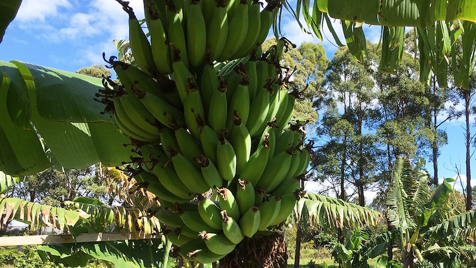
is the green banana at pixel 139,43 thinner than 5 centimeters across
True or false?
True.
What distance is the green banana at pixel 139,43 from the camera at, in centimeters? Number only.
102.7
